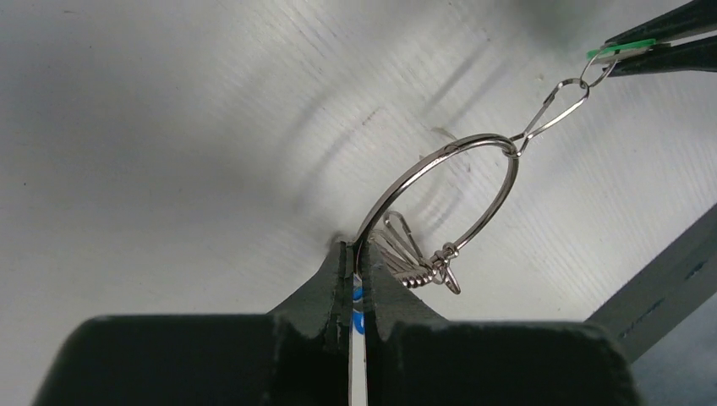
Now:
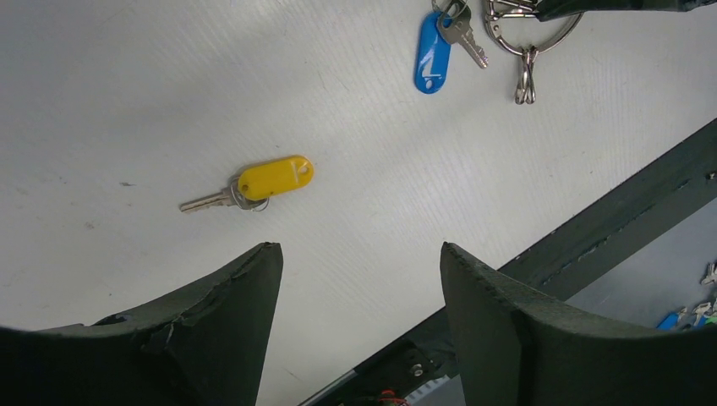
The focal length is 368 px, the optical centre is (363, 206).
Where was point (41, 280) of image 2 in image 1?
out of view
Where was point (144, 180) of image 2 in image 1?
out of view
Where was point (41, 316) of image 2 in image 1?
out of view
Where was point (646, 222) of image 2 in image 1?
[669, 308]
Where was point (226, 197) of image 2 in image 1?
out of view
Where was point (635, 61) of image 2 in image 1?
[583, 196]
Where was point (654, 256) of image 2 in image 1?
[696, 327]
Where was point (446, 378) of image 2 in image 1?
out of view
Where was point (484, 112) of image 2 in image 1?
hidden
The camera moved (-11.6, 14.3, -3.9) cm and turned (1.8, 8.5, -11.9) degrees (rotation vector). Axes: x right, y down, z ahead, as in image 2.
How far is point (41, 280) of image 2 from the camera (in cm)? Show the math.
In image 1: out of view, so can't triangulate
Depth ~ 22.6 cm
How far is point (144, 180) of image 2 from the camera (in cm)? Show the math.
In image 1: out of view, so can't triangulate
Depth ~ 21.6 cm
